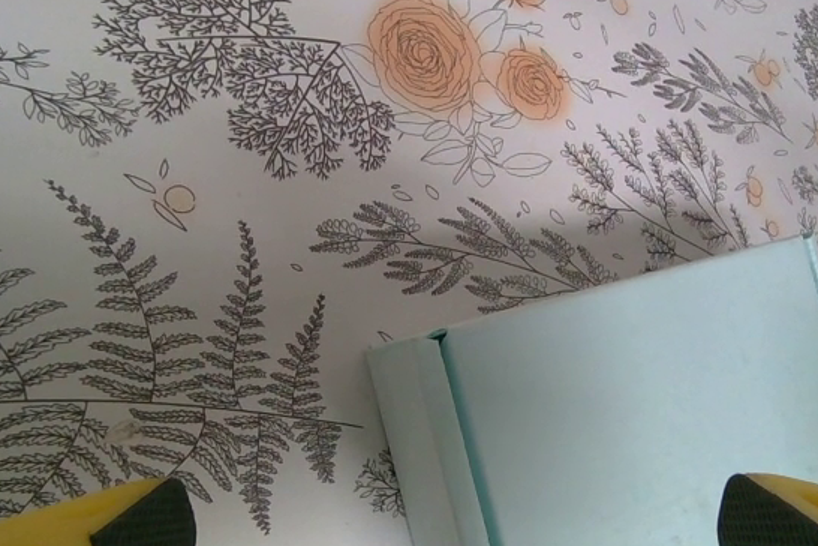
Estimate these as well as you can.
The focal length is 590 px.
Hey, is the hand aimed at the box near (649, 440) to within about 3 centimetres? Answer yes or no. Answer: no
Distance the end effector must still advance to draw level with the box near (649, 440)? Write numbers in words. Answer: five centimetres
